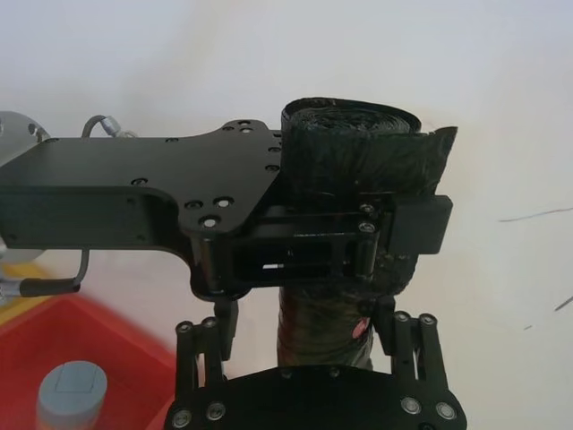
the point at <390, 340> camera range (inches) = 6
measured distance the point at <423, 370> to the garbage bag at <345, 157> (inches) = 3
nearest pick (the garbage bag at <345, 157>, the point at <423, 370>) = garbage bag at <345, 157>
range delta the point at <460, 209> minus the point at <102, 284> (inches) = -5
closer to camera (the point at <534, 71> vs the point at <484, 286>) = point at <534, 71>
